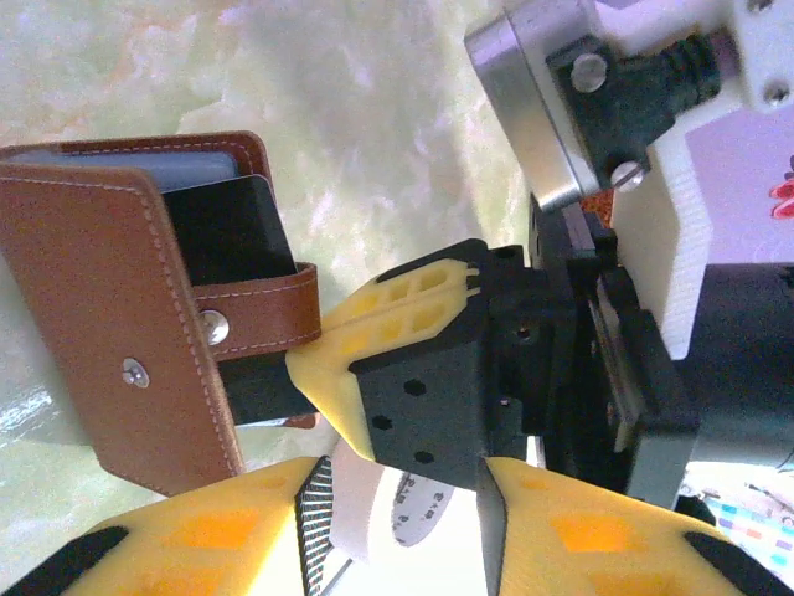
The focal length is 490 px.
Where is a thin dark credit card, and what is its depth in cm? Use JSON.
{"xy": [227, 222], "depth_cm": 12.7}
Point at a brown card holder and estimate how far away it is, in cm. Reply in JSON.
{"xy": [89, 247], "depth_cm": 11.0}
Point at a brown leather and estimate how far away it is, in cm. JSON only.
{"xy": [271, 316], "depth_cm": 13.4}
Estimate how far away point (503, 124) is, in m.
0.092
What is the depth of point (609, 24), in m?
0.081
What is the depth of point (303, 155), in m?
0.224
